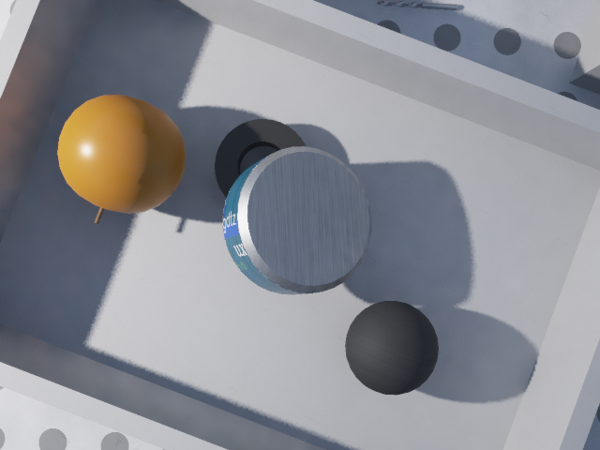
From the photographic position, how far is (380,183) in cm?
44.0

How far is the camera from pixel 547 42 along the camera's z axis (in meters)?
0.447

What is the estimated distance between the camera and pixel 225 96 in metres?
0.441

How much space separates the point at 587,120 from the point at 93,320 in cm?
32.5

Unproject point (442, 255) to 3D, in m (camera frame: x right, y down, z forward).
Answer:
(0.094, 0.020, 0.439)

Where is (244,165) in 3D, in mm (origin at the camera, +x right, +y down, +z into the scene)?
(-37, -39, 440)

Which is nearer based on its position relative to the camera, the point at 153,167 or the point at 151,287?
the point at 153,167

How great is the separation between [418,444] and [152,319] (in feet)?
0.631

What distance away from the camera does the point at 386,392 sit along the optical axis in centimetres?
39.4

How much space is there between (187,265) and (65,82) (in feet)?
0.480

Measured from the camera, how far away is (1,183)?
0.406 metres

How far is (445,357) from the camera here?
0.437 meters

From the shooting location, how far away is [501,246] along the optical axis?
439mm

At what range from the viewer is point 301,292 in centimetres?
37.4

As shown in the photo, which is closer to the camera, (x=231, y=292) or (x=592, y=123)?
(x=592, y=123)

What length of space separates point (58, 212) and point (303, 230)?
17.3cm
